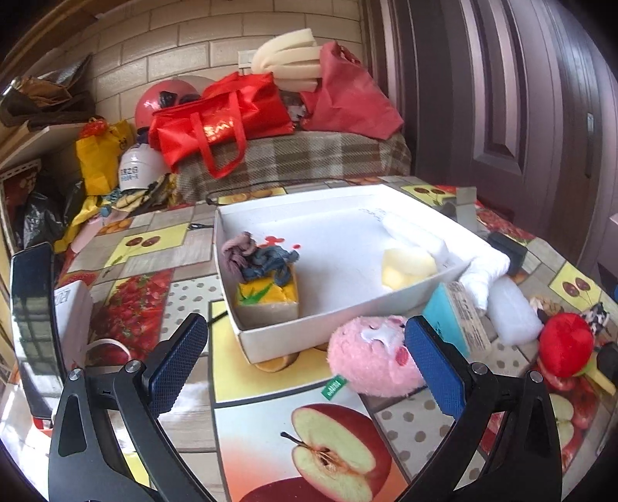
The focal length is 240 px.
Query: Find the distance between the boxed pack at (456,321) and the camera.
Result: ~13.3 centimeters
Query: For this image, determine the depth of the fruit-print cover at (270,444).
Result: ~11.3 centimeters
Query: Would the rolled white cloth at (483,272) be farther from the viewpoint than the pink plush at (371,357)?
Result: yes
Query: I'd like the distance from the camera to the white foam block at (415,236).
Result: ~26.6 centimeters
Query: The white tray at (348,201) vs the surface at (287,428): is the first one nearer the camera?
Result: no
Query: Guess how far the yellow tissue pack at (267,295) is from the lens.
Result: ~18.8 centimeters
